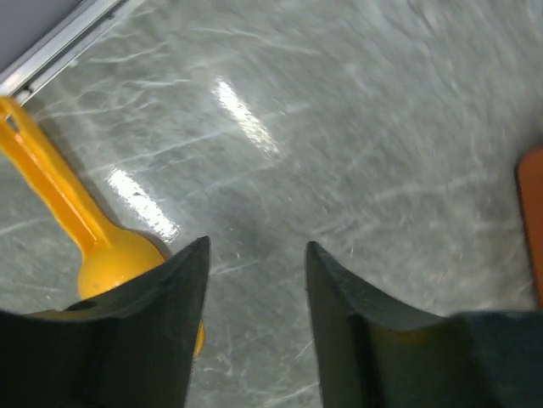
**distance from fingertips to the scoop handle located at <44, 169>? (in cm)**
Estimated at 16.8 cm.

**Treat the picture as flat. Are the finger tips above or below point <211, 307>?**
The finger tips appear above point <211, 307> in the picture.

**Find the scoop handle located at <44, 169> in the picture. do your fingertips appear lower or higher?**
The fingertips are lower in the picture.

